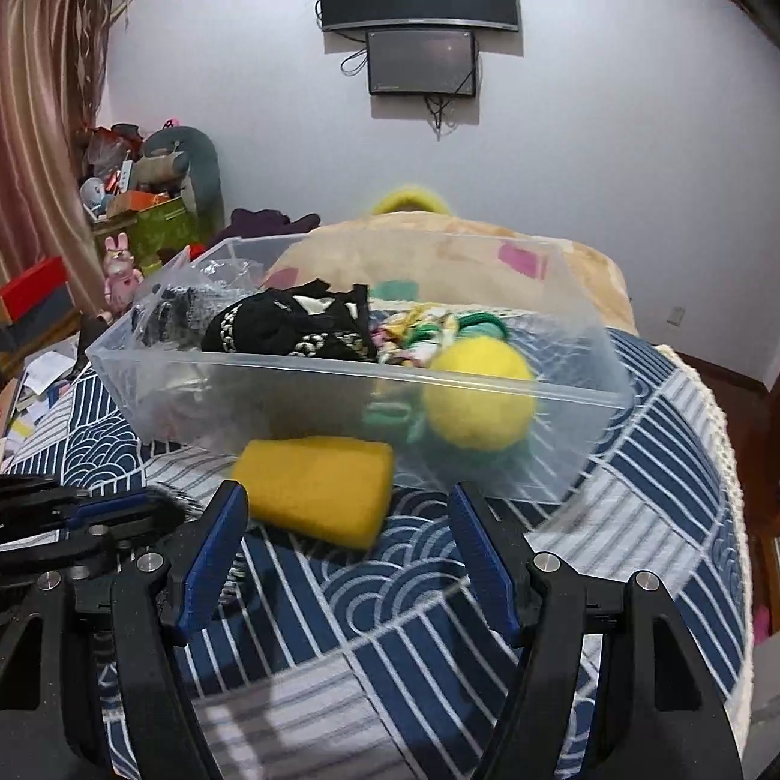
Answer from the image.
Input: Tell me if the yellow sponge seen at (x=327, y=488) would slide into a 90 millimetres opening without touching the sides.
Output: Yes.
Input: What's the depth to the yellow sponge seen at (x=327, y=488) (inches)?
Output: 5.5 inches.
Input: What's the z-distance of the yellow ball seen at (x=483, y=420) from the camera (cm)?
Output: 12.7 centimetres.
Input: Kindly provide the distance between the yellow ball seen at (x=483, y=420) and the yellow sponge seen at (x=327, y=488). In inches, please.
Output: 2.5 inches.
